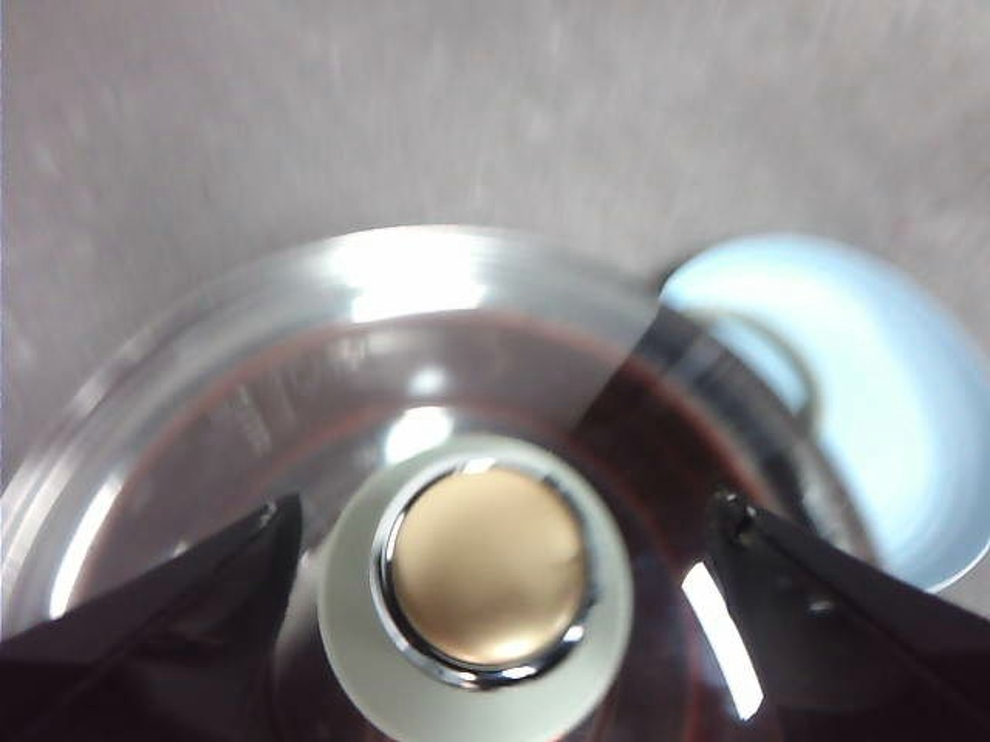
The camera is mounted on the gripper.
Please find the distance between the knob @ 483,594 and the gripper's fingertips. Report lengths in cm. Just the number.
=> 1.5
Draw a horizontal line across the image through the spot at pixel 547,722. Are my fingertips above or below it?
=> above
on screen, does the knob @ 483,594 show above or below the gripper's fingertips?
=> below
